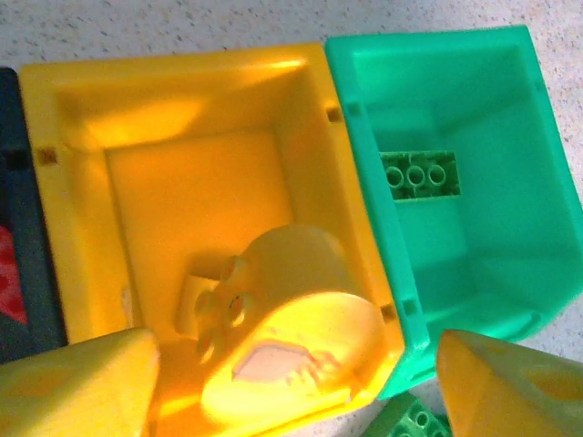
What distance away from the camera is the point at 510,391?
6.3 cm

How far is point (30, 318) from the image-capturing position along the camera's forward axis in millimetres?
117

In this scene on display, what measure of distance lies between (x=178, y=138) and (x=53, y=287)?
110mm

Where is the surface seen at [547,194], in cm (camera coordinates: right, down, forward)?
(13.9, -1.3, 19.1)

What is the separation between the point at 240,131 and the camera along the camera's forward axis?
0.702 feet

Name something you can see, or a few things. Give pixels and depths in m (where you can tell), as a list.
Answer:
- green container (510, 109): 0.200 m
- black container (18, 228): 0.119 m
- yellow curved lego (282, 309)
- green brick (419, 173): 0.228 m
- yellow container (64, 182): 0.123 m

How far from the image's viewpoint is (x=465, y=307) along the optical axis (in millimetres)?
236

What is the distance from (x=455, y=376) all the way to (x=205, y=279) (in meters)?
0.145

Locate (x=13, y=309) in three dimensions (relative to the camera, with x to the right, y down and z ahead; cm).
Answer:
(-12.9, 4.2, 16.3)

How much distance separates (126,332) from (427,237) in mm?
210

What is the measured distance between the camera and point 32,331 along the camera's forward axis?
0.117 metres

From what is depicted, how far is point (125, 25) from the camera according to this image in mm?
213

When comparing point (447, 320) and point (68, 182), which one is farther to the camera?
point (447, 320)

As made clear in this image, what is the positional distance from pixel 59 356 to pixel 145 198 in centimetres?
13.8

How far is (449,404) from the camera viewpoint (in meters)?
0.087

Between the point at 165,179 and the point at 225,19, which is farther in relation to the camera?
the point at 225,19

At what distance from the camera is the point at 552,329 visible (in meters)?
0.268

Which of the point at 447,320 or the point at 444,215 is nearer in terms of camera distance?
the point at 447,320
